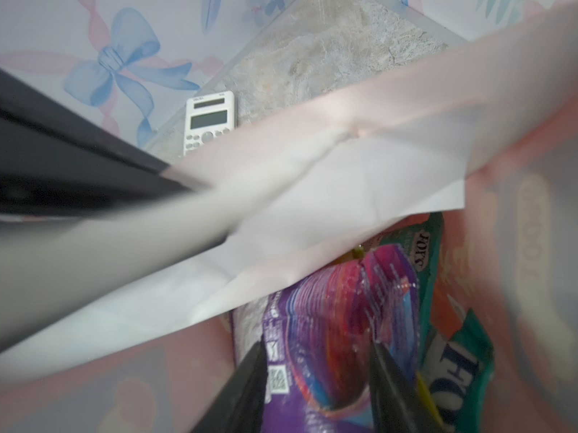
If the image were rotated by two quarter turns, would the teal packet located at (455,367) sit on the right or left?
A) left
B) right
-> A) left
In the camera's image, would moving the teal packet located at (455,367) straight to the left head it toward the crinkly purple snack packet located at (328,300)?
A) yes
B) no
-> A) yes
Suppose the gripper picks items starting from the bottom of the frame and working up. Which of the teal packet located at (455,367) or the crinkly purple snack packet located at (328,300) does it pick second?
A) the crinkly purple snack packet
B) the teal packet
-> A) the crinkly purple snack packet
